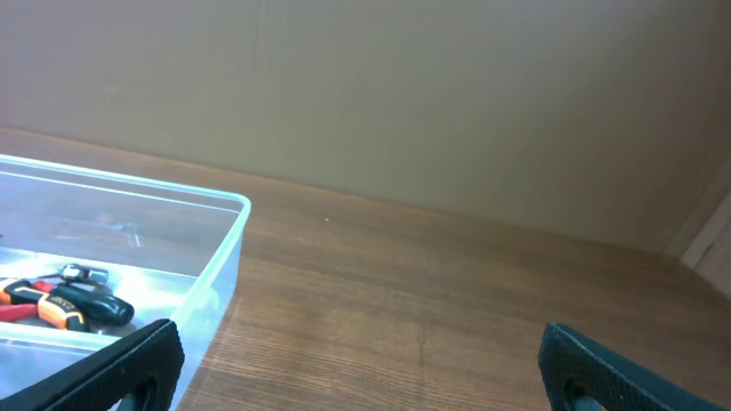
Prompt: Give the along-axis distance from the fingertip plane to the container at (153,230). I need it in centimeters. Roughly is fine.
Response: ~23cm

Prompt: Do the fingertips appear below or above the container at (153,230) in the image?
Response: below

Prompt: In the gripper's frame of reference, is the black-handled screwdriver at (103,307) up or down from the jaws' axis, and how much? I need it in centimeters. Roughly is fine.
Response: 12cm down

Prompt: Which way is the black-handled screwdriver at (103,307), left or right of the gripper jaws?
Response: left

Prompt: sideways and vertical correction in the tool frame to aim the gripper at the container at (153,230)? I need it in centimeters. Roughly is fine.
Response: 20cm to the left, then 9cm down

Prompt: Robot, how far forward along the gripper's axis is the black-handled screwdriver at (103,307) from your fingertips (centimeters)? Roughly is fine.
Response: ~16cm

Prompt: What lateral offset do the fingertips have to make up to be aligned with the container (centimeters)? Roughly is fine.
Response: 20cm to the left

